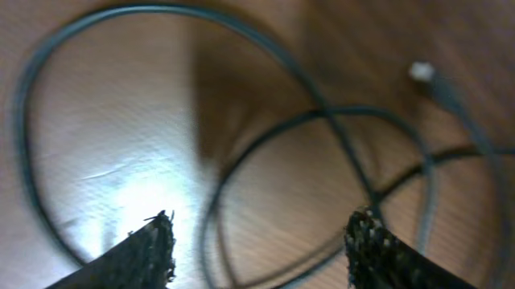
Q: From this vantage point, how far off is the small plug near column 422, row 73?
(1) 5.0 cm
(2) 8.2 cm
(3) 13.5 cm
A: (3) 13.5 cm
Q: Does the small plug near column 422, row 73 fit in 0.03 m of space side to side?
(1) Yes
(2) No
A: (1) Yes
